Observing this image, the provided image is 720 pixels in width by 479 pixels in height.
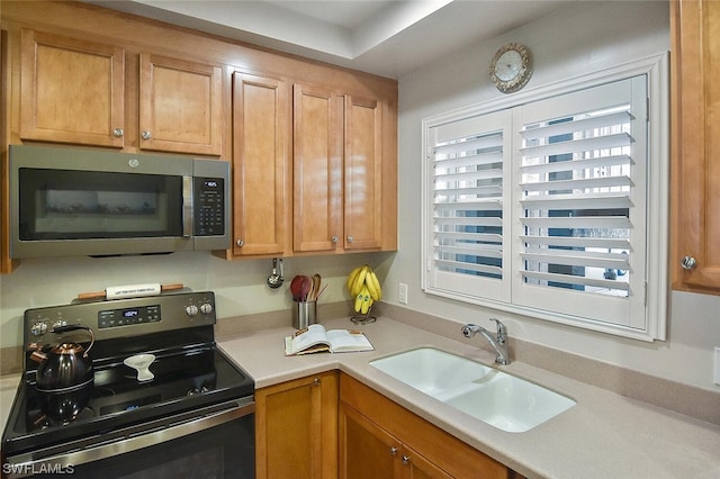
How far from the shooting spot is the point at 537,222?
165cm

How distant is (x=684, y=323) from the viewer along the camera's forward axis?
1.28 meters

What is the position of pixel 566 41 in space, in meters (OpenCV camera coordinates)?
(0.81, -0.78, 1.57)

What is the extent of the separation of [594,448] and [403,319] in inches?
52.7

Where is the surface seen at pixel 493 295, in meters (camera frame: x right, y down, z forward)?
(0.62, 0.26, 1.85)

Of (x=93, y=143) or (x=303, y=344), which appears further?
(x=303, y=344)

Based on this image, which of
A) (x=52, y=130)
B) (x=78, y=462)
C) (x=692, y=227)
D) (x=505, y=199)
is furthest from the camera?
(x=505, y=199)

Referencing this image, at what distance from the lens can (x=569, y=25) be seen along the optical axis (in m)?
1.56

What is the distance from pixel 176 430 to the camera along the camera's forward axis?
4.53 ft

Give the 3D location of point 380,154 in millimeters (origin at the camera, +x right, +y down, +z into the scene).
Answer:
(121, -492, 2322)

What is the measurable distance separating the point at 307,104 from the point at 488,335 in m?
1.41

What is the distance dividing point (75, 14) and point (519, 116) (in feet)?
5.91

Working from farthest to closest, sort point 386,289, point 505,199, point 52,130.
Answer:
point 386,289
point 505,199
point 52,130

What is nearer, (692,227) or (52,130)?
(692,227)

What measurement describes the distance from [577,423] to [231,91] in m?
1.87

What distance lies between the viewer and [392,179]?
238 centimetres

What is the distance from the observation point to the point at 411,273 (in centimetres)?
233

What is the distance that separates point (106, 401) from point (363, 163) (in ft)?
5.25

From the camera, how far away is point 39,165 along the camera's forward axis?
4.57ft

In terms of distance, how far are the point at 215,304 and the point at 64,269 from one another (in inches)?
25.8

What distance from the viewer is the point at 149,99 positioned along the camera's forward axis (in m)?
1.64

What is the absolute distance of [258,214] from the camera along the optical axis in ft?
6.25

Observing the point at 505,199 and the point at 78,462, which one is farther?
the point at 505,199
